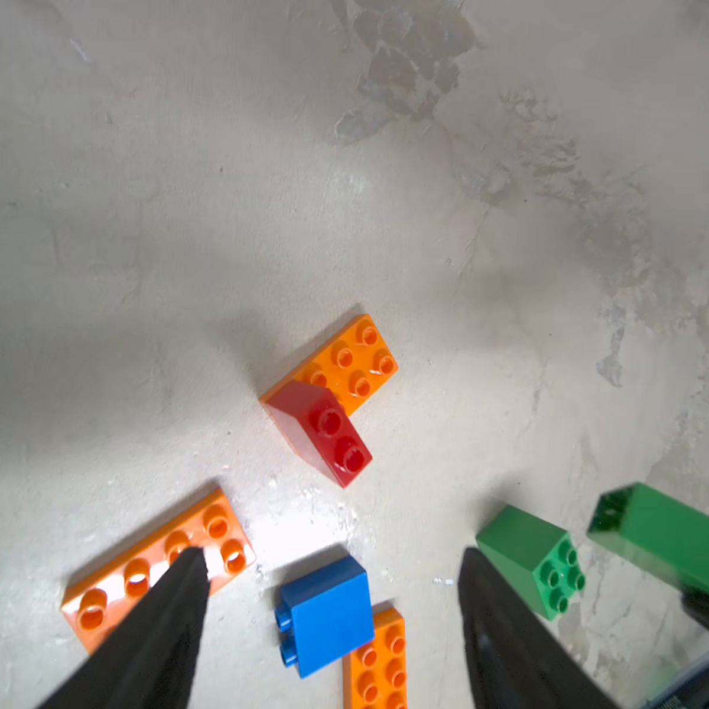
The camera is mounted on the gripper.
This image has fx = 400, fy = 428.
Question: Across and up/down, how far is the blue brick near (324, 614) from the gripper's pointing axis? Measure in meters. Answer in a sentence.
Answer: To line the gripper up with the blue brick near (324, 614) in its own frame, it should move 0.005 m left and 0.086 m down.

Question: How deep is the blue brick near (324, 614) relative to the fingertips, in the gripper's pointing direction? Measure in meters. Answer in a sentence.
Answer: In the pointing direction, the distance still to close between the jaws and the blue brick near (324, 614) is 0.041 m.

